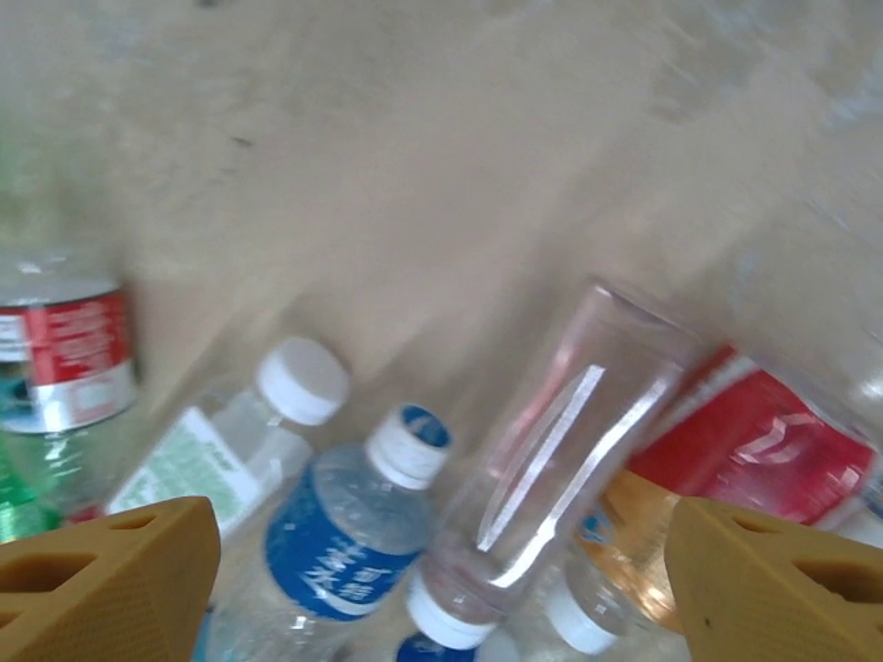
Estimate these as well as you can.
(1) If my eyes are on the red-and-orange-labelled bottle near x=752, y=442 and I'm where the camera is, should I glance left or right to spot the blue-labelled bottle near x=331, y=545?
(A) left
(B) right
Solution: A
(2) If the blue-labelled bottle near x=331, y=545 were moved halfway toward the red-and-orange-labelled bottle near x=752, y=442, would it then be right of the red-and-orange-labelled bottle near x=752, y=442 in the camera's view?
(A) no
(B) yes
Solution: A
